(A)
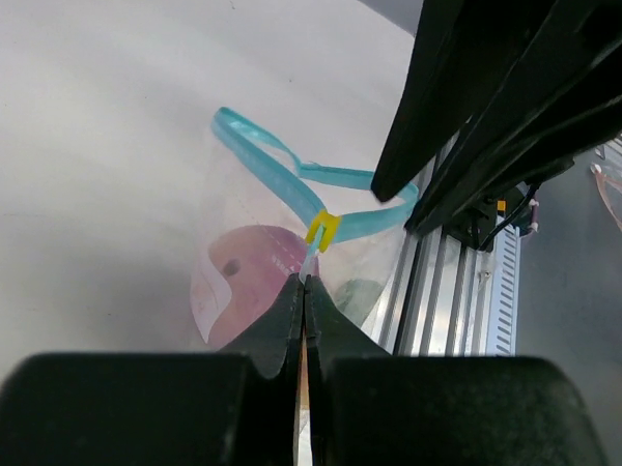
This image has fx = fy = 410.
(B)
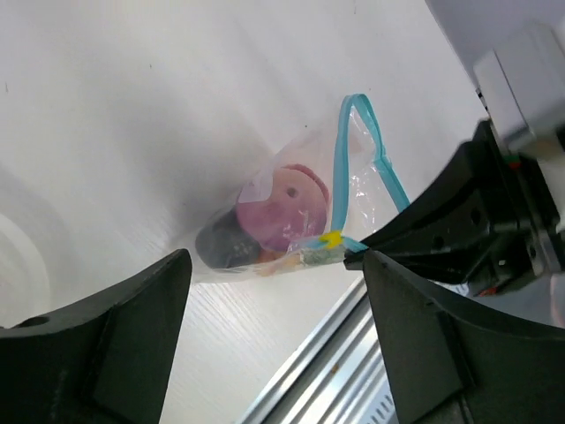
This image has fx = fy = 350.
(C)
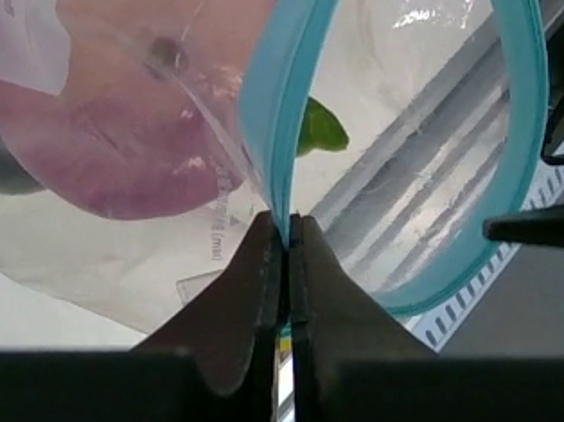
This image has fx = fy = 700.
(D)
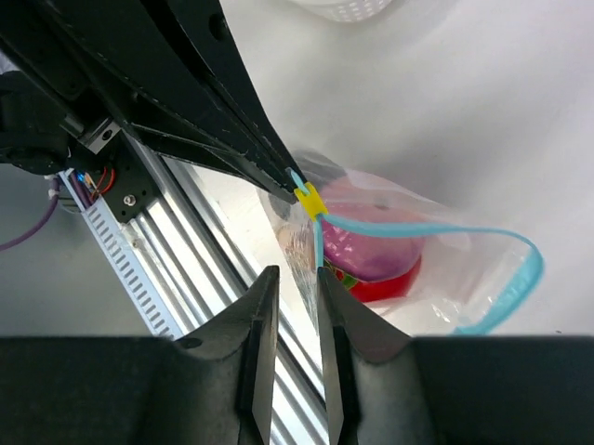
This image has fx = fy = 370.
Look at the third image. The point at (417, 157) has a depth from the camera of 41 cm.
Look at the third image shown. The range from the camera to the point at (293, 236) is 12 cm.
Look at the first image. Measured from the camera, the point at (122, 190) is 35 cm away.
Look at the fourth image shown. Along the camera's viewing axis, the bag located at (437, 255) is 34 cm out.
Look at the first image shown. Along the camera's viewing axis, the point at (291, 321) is 10 cm out.
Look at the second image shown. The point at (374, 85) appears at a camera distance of 53 cm.
